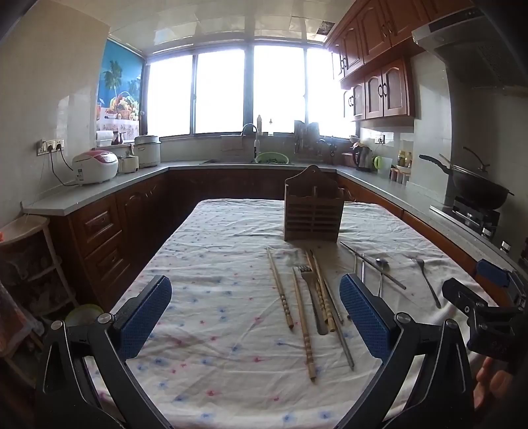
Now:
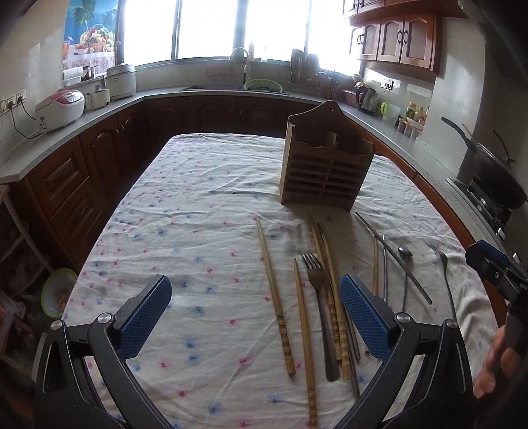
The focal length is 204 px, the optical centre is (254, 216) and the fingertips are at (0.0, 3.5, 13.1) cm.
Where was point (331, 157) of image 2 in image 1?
[314, 203]
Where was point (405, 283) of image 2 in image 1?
[381, 280]
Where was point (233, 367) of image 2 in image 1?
[250, 322]
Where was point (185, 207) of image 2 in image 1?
[217, 243]
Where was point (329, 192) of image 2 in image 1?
[317, 229]
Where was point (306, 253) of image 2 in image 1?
[301, 265]
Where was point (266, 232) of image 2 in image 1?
[273, 255]
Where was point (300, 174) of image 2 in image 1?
[294, 218]
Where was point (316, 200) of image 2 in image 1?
[309, 236]
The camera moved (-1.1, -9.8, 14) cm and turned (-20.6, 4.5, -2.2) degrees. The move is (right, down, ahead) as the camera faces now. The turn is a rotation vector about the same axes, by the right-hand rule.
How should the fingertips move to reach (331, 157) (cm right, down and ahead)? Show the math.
In image 1: (314, 203)
Lens distortion: too large to triangulate
Estimated depth ≈ 29.7 cm
Right of the camera ≈ 12.2 cm
Down from the camera ≈ -9.3 cm
From the fingertips = (right, down, depth) - fingertips = (12.2, -9.3, 29.7) - (0.0, 3.5, 13.1) = (12.2, -12.8, 16.6) cm
Between the fingers? no
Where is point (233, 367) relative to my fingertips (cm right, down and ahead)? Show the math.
In image 1: (250, 322)
Lens distortion: too large to triangulate
Estimated depth ≈ 15.7 cm
Right of the camera ≈ -2.0 cm
Down from the camera ≈ 14.6 cm
From the fingertips = (right, down, depth) - fingertips = (-2.0, 14.6, 15.7) - (0.0, 3.5, 13.1) = (-2.0, 11.1, 2.6) cm
Between the fingers? no
